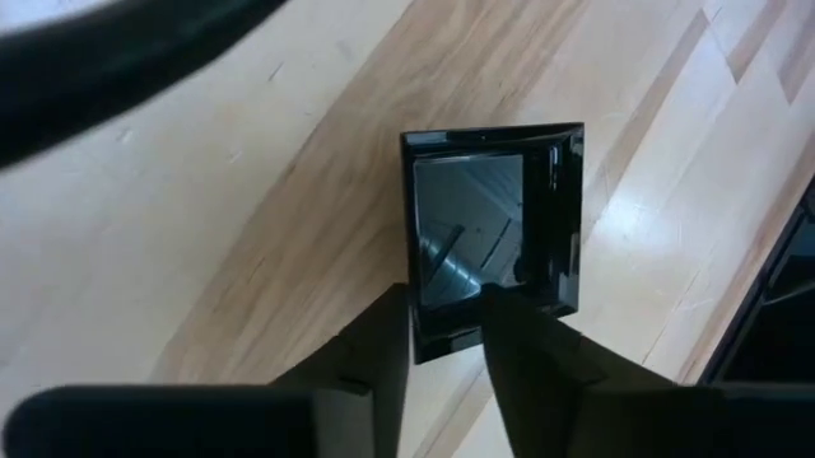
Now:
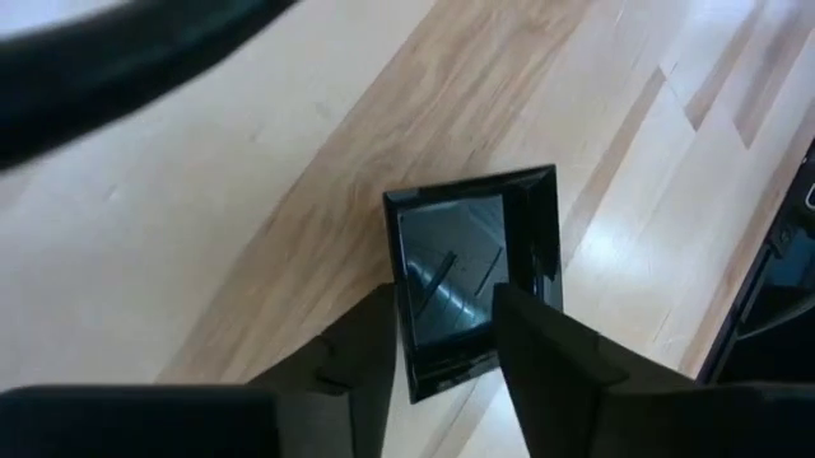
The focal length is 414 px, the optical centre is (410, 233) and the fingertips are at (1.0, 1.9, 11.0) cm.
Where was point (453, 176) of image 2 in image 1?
[482, 124]
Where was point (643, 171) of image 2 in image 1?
[678, 126]
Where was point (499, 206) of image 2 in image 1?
[518, 168]
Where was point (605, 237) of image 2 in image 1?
[634, 196]
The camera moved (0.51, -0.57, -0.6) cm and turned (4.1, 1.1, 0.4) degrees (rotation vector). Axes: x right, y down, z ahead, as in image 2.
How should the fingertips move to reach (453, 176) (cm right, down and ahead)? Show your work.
Match in image 1: (482, 124)
Lens distortion: small
With the camera's turn undone = (482, 124) rotated by (-4.1, -1.1, -0.4) degrees = (472, 155)
Disparity in y = 155 - 176 = -21 px
Pixels from centre = 155 - 233 = -78 px
Depth = (focal length * move down - pixels from centre * move ahead) / disparity = (414 * (-0.57) - (-78) * (-0.6)) / (-21) = (-235.98 - 46.8) / (-21) = -282.78 / (-21) = 13.5 cm
Right of the camera = (x - centre x) * depth / focal length = (453 - 410) * 13.5 / 414 = 1.4 cm
Down from the camera = (y - centre y) * depth / focal length = (176 - 233) * 13.5 / 414 = -1.9 cm
Offset = (right, down, depth) - fingertips = (1.4, -1.9, 13.5) - (1.0, 1.9, 11.0) = (0.4, -3.8, 2.5) cm
Would the fingertips close on that exact spot? no
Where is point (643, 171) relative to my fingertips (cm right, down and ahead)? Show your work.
Match in image 1: (678, 126)
Lens distortion: small
With the camera's turn undone = (678, 126) rotated by (-4.1, -1.1, -0.4) degrees = (662, 156)
Disparity in x = 662 - 643 = 19 px
Pixels from centre = 662 - 410 = 252 px
Depth = (focal length * move right - pixels from centre * move ahead) / disparity = (414 * 0.51 - 252 * (-0.6)) / 19 = (211.14 - (-151.2)) / 19 = 362.34 / 19 = 19.1 cm
Right of the camera ≈ 10.9 cm
Down from the camera ≈ -2.9 cm
Offset = (right, down, depth) - fingertips = (10.9, -2.9, 19.1) - (1.0, 1.9, 11.0) = (9.9, -4.8, 8.1) cm
Would the fingertips close on that exact spot? no
